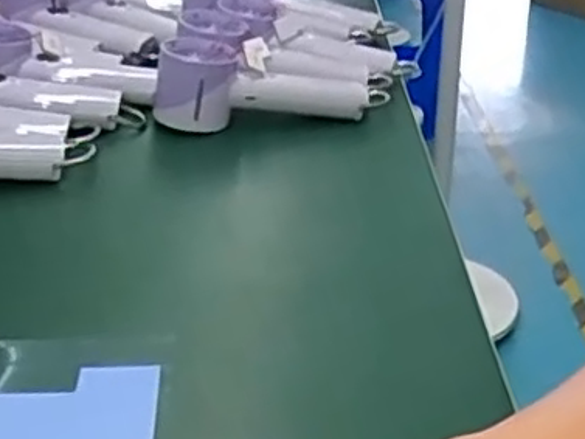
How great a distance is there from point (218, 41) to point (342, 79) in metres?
0.115

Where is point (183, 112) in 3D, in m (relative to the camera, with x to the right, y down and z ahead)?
(-0.086, -0.085, 0.736)

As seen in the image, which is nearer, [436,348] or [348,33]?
[436,348]

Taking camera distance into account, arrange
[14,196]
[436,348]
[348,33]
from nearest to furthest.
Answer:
[436,348]
[14,196]
[348,33]

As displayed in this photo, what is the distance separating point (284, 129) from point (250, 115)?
0.031 meters

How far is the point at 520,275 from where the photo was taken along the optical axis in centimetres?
185.6

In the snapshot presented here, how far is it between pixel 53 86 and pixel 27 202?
144 mm

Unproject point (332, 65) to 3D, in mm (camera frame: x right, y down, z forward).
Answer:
(36, -137, 824)

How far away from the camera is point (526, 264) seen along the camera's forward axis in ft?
6.272

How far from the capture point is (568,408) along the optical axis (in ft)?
0.957

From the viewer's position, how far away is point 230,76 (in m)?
0.734

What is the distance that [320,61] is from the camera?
0.824 m

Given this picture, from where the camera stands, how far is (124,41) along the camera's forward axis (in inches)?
34.55

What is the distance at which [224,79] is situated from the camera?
2.399 feet

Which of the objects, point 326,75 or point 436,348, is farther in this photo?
point 326,75

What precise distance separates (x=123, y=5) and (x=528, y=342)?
1.101 m

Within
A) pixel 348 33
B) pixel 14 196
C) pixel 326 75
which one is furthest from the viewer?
pixel 348 33

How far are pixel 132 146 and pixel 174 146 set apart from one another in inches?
1.34

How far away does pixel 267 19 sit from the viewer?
84.4cm

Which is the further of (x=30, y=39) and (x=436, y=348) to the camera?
(x=30, y=39)

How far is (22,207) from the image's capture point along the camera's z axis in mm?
641

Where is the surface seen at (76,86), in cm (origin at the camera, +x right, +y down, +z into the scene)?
(-17.6, -10.9, 75.6)

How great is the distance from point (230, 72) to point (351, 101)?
0.117 metres
